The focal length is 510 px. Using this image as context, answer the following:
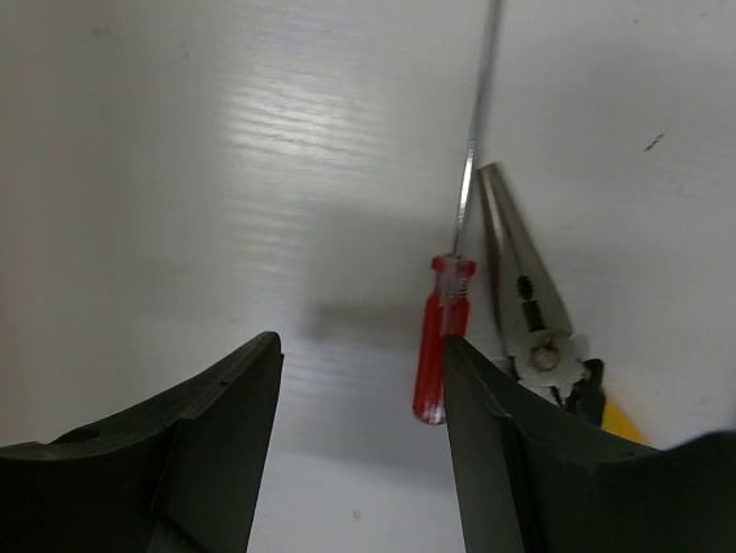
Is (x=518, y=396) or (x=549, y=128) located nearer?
(x=518, y=396)

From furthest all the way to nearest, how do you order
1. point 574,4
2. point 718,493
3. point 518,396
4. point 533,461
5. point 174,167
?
point 174,167 → point 574,4 → point 518,396 → point 533,461 → point 718,493

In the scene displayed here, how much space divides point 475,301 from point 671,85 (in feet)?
0.274

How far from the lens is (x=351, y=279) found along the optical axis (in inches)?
6.49

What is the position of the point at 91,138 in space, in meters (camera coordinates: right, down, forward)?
(-0.086, -0.043, 0.160)

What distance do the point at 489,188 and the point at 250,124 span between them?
74 mm

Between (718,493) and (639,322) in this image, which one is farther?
(639,322)

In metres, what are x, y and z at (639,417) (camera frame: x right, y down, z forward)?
(0.092, 0.048, 0.169)

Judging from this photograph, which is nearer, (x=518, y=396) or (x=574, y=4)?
(x=518, y=396)

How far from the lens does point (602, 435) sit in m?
0.076

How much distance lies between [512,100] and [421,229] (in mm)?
46

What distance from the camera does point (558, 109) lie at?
0.146 meters

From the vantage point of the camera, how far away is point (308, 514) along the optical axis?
7.54 inches

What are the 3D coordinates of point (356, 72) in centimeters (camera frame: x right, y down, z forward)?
(-0.3, -5.9, 14.8)

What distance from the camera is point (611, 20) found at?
0.138 m

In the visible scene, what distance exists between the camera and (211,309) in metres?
0.172

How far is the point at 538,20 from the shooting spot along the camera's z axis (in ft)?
0.459

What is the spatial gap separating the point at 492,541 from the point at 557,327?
3.33 inches

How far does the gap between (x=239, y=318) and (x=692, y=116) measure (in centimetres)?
15.1

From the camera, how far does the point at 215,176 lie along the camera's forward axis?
160mm

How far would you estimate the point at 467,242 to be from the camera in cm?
15.8

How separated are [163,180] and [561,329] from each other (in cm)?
13.2

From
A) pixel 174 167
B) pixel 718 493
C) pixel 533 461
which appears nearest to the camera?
pixel 718 493
